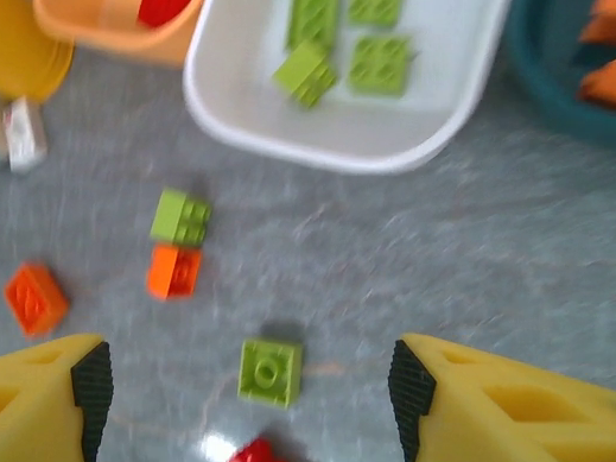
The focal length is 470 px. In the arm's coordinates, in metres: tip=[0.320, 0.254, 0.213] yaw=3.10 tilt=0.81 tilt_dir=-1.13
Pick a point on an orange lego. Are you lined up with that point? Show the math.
Orange lego: pixel (38, 304)
Where the gripper would land if it went straight down: (400, 316)
Error right in the image ~ -0.260 m
Error up in the image ~ 0.006 m
Image right, in the arm's axes = (cos(yaw), sin(yaw)) = (cos(3.10), sin(3.10)) = (-0.999, 0.042)
Image up, in the arm's axes = (-sin(yaw), cos(yaw)) = (-0.042, -0.999)
Move = error right * image right + error up * image up = -0.260 * (-0.999, 0.042) + 0.006 * (-0.042, -0.999) = (0.259, -0.017) m
New position = tip + move = (0.320, 0.254) + (0.259, -0.017) = (0.579, 0.237) m
Distance to move = sqrt(0.259**2 + (-0.017)**2) = 0.260 m
Lined up (within 0.02 m)? 0.260 >= 0.02, so no
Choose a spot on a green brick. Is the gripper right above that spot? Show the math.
Green brick: pixel (271, 364)
Where the gripper would land if it went straight down: (400, 316)
Error right in the image ~ -0.071 m
Error up in the image ~ -0.026 m
Image right, in the arm's axes = (cos(yaw), sin(yaw)) = (cos(3.10), sin(3.10)) = (-0.999, 0.042)
Image up, in the arm's axes = (-sin(yaw), cos(yaw)) = (-0.042, -0.999)
Move = error right * image right + error up * image up = -0.071 * (-0.999, 0.042) + (-0.026) * (-0.042, -0.999) = (0.072, 0.023) m
New position = tip + move = (0.320, 0.254) + (0.072, 0.023) = (0.392, 0.277) m
Distance to move = sqrt(0.072**2 + 0.023**2) = 0.076 m
Lined up (within 0.02 m)? 0.076 >= 0.02, so no
